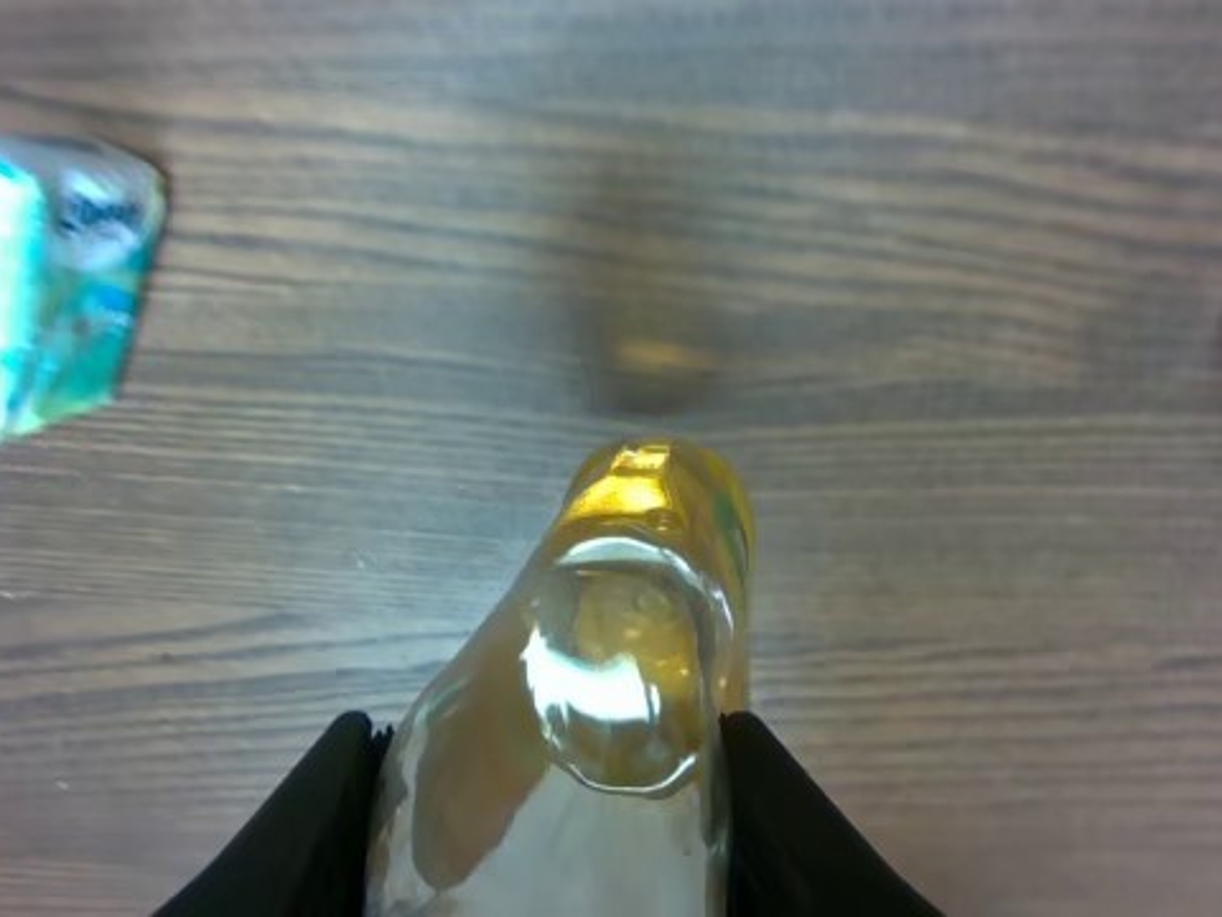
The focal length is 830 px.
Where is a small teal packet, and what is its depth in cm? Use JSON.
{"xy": [39, 227], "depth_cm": 18.3}
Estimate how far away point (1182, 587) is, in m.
0.27
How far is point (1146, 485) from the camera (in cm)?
25.4
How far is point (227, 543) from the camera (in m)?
0.27
